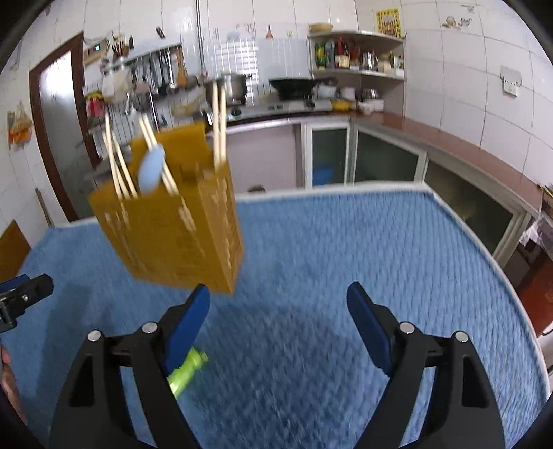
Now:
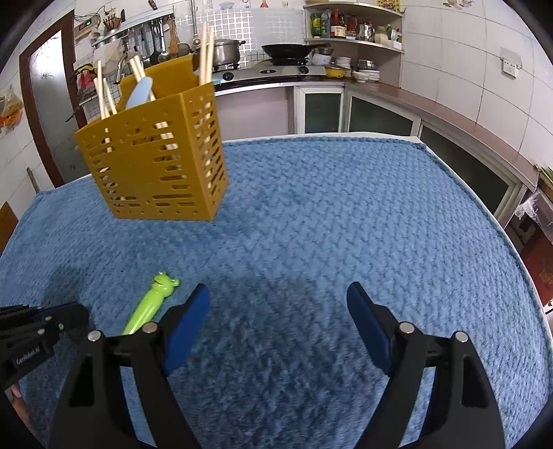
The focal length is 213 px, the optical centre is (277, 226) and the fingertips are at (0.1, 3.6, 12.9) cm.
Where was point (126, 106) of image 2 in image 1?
[138, 176]
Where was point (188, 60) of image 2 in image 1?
[201, 125]
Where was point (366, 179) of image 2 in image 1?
[376, 243]
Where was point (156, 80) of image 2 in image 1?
[168, 149]
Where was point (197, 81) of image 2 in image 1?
[211, 155]
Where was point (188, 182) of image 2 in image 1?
[209, 261]
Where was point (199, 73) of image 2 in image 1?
[213, 147]
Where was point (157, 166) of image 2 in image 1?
[176, 245]
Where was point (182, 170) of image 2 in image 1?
[203, 251]
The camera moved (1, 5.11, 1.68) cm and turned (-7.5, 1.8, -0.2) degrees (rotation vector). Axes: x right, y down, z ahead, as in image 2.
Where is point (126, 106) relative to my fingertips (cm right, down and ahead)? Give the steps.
Same point in image 1: (138, 176)
Lens distortion: too large to triangulate
Depth by eye ≈ 16.5 cm
Right of the camera ≈ -16.9 cm
Down from the camera ≈ -13.5 cm
From the fingertips = (right, down, depth) - fingertips = (-16.9, -13.5, 16.5) - (0.1, 3.6, 12.9) = (-17.0, -17.1, 3.6) cm
Between the fingers? no
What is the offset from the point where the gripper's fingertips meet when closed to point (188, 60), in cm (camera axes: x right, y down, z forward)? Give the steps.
Same point in image 1: (201, 125)
Lens distortion: too large to triangulate
Depth by eye ≈ 15.8 cm
Right of the camera ≈ -9.3 cm
Down from the camera ≈ -17.5 cm
From the fingertips = (right, down, depth) - fingertips = (-9.3, -17.5, 15.8) - (0.1, 3.6, 12.9) = (-9.4, -21.1, 2.9) cm
Between the fingers? no
